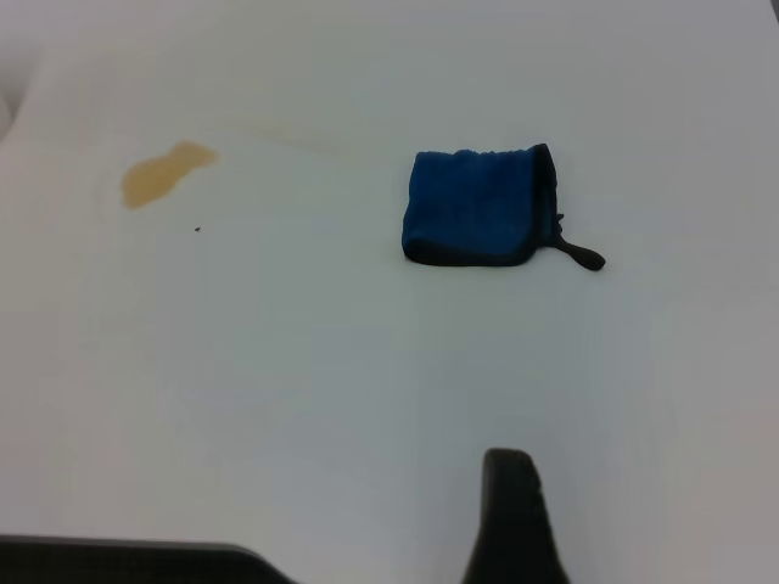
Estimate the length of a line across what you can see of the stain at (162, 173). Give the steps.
Physical size ≈ 8.0 cm
Edges: (124, 193), (210, 150)
Apparent size = √((210 − 124)² + (193 − 150)²) = 96 px
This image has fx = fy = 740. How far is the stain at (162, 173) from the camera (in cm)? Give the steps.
Distance = focal length × physical size / apparent size = 740 × 8.0 / 96 = 61.7 cm
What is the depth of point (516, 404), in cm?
50.5
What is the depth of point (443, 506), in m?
0.47
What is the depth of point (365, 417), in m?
0.50
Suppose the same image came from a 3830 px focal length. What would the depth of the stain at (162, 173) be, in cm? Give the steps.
Distance = focal length × physical size / apparent size = 3830 × 8.0 / 96 = 319.2 cm
